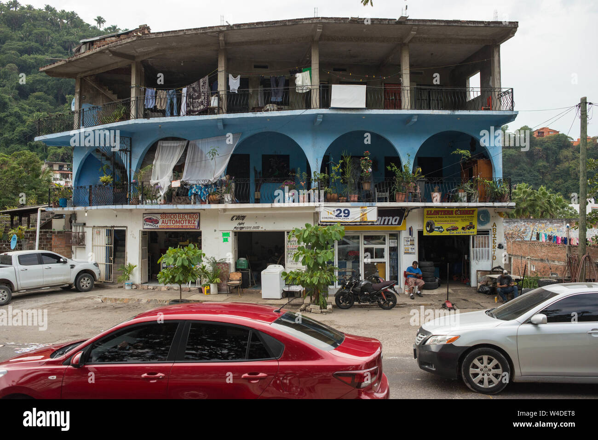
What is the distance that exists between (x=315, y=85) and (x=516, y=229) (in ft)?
63.7

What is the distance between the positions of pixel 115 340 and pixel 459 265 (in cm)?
1663

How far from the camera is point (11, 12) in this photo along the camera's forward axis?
216 ft

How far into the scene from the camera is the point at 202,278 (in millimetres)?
16391

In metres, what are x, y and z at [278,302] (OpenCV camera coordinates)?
(-0.76, 3.00, 14.68)

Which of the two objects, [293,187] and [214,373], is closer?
[214,373]

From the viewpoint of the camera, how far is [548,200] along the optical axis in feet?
112

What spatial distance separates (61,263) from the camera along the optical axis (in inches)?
634

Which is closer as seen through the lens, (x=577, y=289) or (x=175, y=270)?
(x=577, y=289)

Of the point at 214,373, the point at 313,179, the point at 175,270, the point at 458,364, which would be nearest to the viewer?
the point at 214,373

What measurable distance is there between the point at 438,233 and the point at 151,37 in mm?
13858

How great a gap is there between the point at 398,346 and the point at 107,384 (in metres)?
6.54

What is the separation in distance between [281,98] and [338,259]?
709 centimetres

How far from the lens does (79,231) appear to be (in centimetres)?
1914

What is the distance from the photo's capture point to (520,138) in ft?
50.8

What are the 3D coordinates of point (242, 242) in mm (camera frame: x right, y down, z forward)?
(-2951, 1180, 21109)

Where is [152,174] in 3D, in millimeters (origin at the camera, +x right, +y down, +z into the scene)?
(-6420, -2002, 17719)

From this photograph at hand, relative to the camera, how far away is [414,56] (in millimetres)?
17703

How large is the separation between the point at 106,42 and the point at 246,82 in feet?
20.9

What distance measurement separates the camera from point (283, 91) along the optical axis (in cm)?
1756

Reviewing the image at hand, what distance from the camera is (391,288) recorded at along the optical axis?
13344mm

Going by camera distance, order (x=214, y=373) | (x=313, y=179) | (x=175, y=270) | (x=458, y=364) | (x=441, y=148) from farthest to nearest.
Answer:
(x=441, y=148) → (x=313, y=179) → (x=175, y=270) → (x=458, y=364) → (x=214, y=373)
